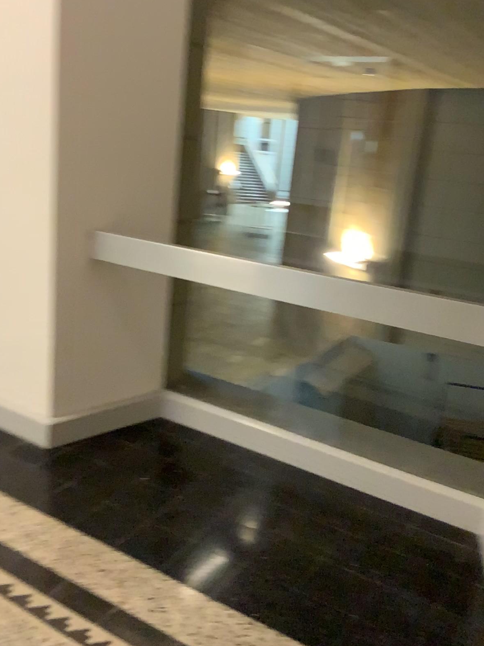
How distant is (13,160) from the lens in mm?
2675

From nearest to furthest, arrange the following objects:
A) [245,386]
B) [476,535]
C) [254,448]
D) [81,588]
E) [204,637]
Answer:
[204,637] → [81,588] → [476,535] → [254,448] → [245,386]

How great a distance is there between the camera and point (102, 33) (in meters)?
2.57

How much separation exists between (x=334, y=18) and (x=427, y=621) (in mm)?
3350

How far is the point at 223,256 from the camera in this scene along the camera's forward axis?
2.52m

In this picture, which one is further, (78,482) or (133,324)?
(133,324)

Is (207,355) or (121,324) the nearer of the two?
(121,324)

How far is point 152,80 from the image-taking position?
2.78 m

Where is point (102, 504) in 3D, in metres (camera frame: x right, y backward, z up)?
(-0.53, -2.51, -0.69)

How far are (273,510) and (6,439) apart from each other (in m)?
1.24

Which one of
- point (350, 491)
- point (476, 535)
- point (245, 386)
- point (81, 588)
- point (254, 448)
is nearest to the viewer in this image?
point (81, 588)

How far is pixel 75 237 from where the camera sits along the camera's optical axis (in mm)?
2739

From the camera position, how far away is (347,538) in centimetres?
245

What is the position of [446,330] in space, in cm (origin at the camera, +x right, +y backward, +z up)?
(64, -209, -2)

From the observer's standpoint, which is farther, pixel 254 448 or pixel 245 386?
pixel 245 386

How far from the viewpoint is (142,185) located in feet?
9.49

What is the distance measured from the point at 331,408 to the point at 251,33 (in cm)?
273

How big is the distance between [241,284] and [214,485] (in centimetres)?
87

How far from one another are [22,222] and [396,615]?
6.66ft

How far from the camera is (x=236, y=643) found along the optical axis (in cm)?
192

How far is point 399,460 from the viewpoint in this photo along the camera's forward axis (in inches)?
110

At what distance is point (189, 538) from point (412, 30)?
11.1 feet

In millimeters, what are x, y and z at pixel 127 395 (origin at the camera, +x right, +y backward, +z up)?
(-550, -3152, -349)
